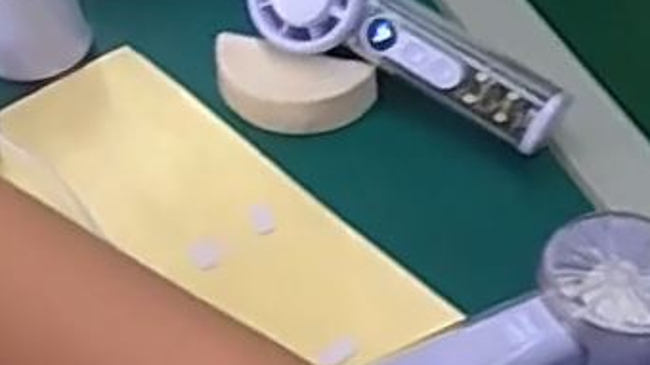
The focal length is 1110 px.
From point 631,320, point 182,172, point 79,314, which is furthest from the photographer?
point 182,172

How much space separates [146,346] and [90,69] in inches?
11.03

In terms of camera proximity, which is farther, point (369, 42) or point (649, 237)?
point (369, 42)

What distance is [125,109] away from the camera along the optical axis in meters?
0.529

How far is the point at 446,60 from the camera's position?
0.505 m

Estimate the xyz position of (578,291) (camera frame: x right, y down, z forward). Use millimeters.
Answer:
(89, 39, 411)

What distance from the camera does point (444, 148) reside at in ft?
1.752

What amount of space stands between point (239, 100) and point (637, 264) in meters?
0.201

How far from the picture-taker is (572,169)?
20.70 inches

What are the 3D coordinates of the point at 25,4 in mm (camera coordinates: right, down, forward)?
(-143, -86, 519)

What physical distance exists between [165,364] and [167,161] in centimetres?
22.1

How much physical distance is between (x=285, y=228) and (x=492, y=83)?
113 mm

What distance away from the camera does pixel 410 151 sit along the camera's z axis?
536mm

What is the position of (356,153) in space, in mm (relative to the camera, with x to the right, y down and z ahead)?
(15, -14, 537)

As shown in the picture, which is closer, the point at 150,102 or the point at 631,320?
the point at 631,320

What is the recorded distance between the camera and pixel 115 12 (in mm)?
606

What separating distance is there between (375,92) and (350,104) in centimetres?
1.7

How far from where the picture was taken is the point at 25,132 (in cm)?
52.2

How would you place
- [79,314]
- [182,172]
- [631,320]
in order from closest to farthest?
[79,314]
[631,320]
[182,172]

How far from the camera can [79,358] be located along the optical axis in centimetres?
29.7

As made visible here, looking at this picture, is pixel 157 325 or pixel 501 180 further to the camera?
pixel 501 180

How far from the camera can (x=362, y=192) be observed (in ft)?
1.753

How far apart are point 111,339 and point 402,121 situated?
26.5 cm
